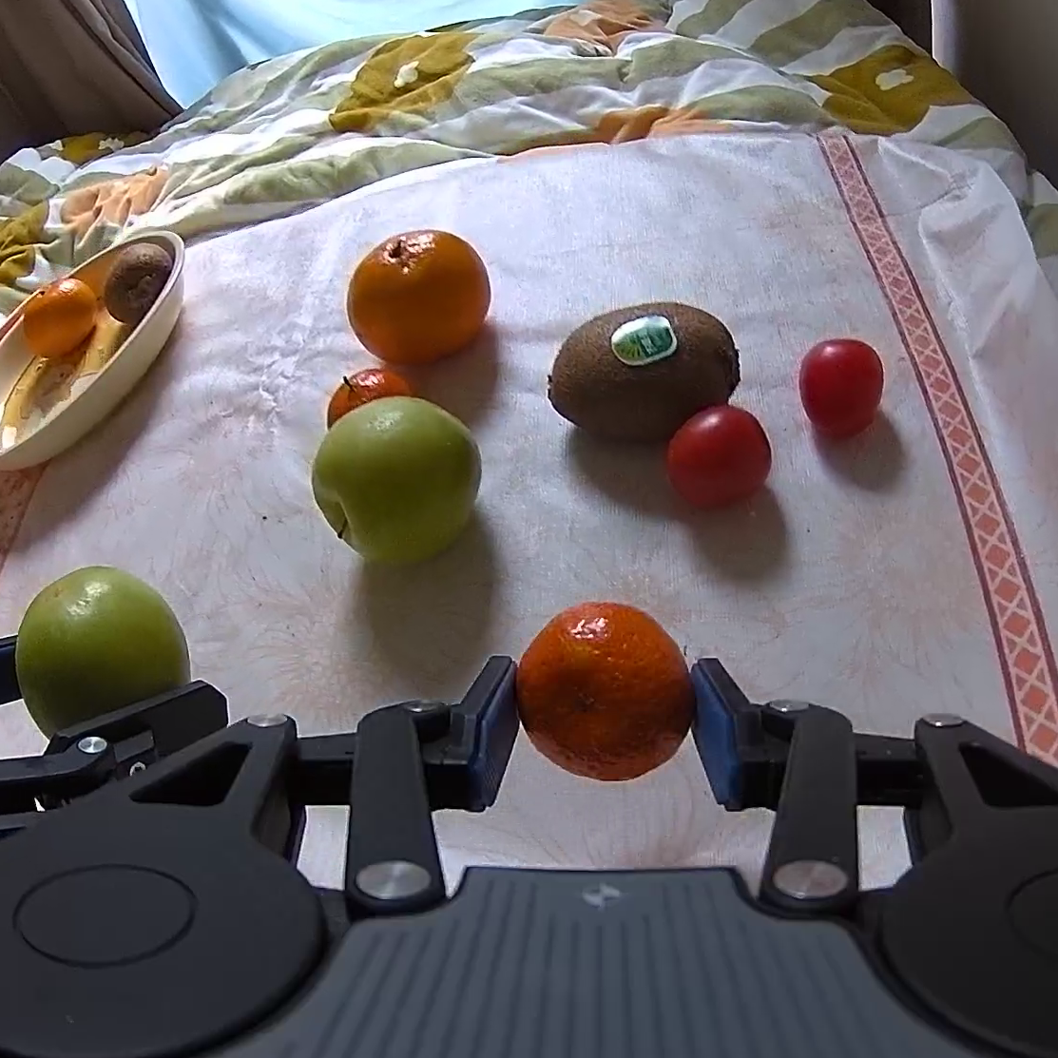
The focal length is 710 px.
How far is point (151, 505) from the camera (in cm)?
27.9
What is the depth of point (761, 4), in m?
0.851
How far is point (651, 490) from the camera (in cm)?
23.9
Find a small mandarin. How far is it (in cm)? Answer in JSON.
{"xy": [605, 690], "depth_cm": 12.4}
